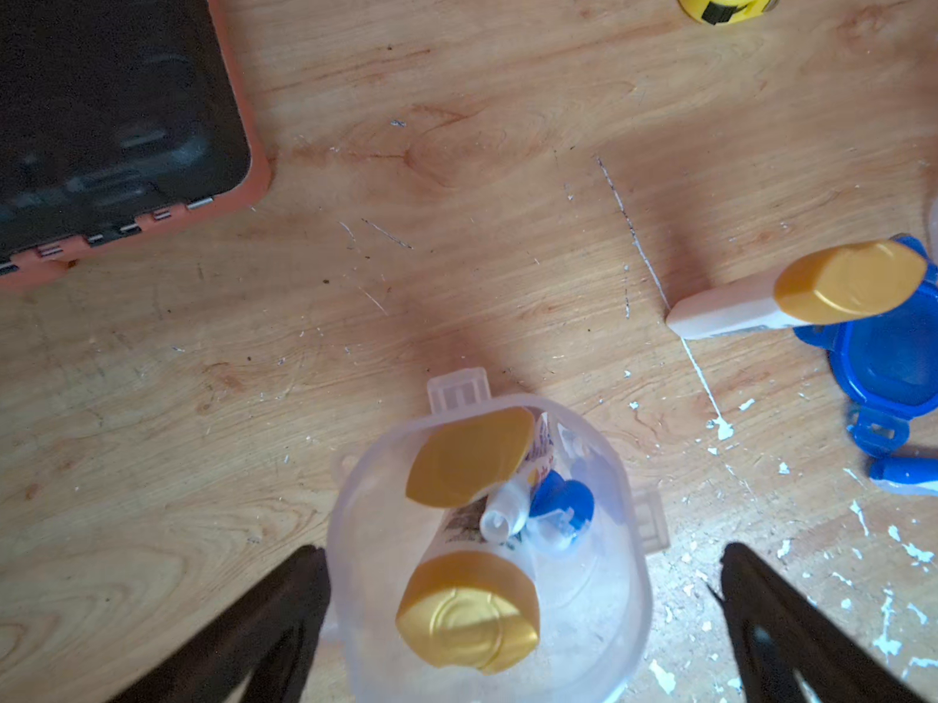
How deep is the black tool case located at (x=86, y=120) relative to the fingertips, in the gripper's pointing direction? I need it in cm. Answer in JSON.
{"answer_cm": 13.5}

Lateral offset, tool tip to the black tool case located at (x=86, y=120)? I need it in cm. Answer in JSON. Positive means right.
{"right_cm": -19.3}

